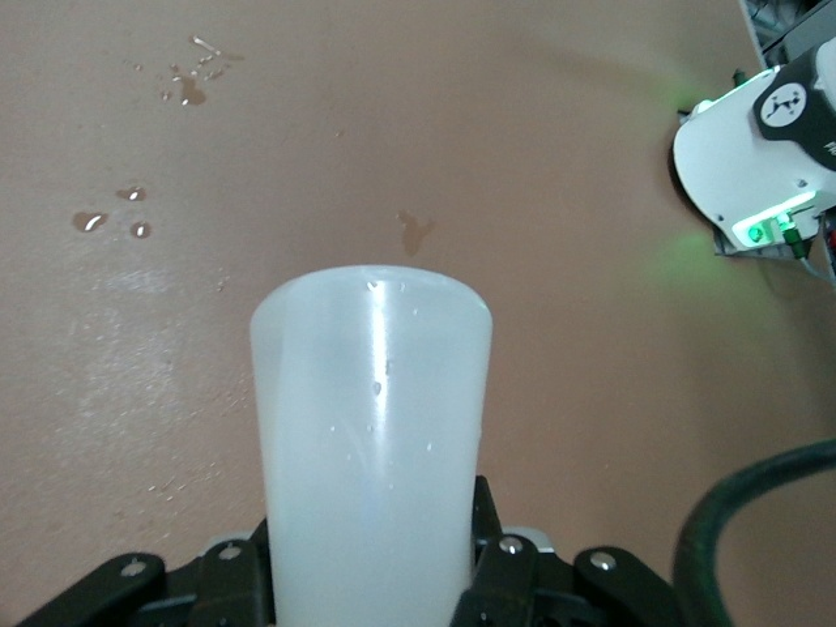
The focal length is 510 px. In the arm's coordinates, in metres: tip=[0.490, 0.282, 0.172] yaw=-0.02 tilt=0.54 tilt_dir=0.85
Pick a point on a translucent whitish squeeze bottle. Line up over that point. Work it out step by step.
Translucent whitish squeeze bottle: pixel (372, 430)
Where the gripper would land: (387, 499)
Error right in the picture ~ -0.020 m
Error up in the picture ~ 0.019 m
Picture right, in the arm's axes = (cos(yaw), sin(yaw)) = (cos(-0.02), sin(-0.02)) = (1.000, -0.020)
Picture up, in the arm's axes = (-sin(yaw), cos(yaw)) = (0.020, 1.000)
Move = error right * picture right + error up * picture up = -0.020 * (1.000, -0.020) + 0.019 * (0.020, 1.000) = (-0.020, 0.019) m
Goal = tip + move = (0.490, 0.282) + (-0.020, 0.019) = (0.470, 0.301) m
Distance to move = sqrt((-0.020)**2 + 0.019**2) = 0.028 m
Lined up to begin with (within 0.02 m)? 0.028 >= 0.02, so no
